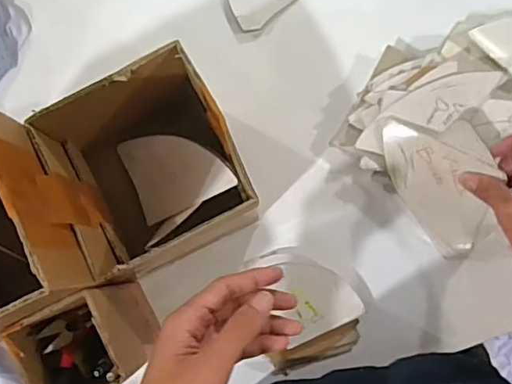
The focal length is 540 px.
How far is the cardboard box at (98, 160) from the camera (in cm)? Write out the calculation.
Edge pixels: (104, 77), (194, 252)
Physical span ≈ 18.7 cm
Apparent span = √((194 − 104)² + (252 − 77)²) = 197 px
Depth = focal length × physical span / apparent span = 540 × 18.7 / 197 = 51.3 cm
